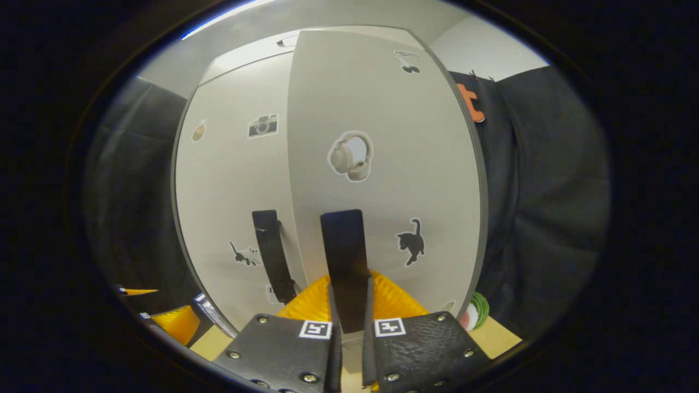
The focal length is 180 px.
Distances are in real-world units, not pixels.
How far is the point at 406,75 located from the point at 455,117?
0.089 meters

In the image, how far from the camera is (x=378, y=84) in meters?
0.152

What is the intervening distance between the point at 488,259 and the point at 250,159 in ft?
3.262

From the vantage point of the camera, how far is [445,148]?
0.559ft

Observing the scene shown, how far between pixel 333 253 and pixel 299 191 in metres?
0.064

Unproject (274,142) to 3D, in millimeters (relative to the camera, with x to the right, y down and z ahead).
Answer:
(-92, -80, 187)

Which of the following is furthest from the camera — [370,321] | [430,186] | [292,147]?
[430,186]

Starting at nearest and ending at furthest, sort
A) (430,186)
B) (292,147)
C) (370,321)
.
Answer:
1. (370,321)
2. (292,147)
3. (430,186)

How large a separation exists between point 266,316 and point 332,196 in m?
0.114

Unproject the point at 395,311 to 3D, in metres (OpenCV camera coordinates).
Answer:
(0.025, 0.071, 0.078)

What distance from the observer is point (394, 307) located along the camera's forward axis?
0.272 ft

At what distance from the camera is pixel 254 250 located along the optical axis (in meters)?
0.184

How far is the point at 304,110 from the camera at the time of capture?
13.9cm

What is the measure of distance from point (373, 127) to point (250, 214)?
174 millimetres

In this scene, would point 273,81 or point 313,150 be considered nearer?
point 313,150

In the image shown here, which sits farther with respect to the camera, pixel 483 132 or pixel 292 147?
pixel 483 132

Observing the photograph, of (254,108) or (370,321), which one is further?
(254,108)

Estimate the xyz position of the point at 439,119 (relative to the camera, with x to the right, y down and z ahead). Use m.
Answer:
(0.107, -0.111, 0.169)

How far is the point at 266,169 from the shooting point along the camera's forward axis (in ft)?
0.612

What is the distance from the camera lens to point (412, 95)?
0.528ft

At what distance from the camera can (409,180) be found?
162 millimetres

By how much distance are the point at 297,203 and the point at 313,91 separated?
125 mm

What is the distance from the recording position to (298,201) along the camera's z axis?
141 mm
